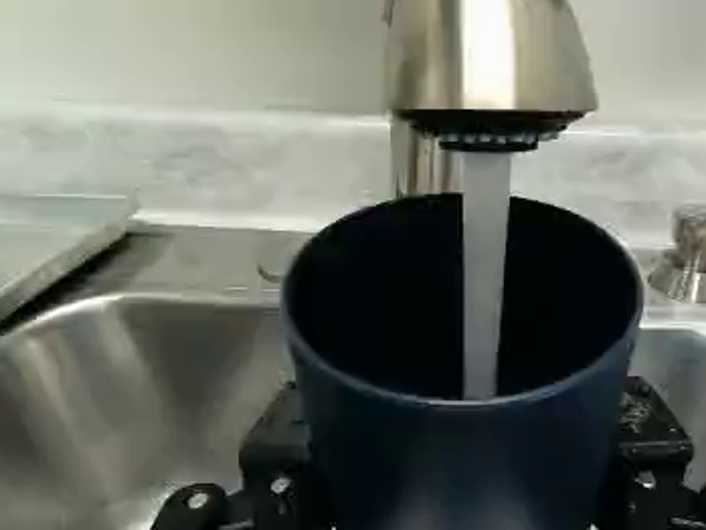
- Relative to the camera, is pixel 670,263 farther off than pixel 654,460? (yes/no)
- Yes.
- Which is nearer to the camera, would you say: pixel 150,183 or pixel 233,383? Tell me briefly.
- The nearer to the camera, of pixel 150,183 and pixel 233,383, is pixel 233,383.
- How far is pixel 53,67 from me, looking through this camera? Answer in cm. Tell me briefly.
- Pixel 53,67 lies at roughly 48.9 cm from the camera.
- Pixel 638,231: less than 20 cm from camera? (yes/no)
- No.
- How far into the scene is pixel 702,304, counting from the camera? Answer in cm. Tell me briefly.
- The distance between the lens and pixel 702,304 is 29.4 cm.
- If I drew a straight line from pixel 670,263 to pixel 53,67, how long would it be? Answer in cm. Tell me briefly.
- The real-world distance between pixel 670,263 and pixel 53,67 is approximately 54.2 cm.
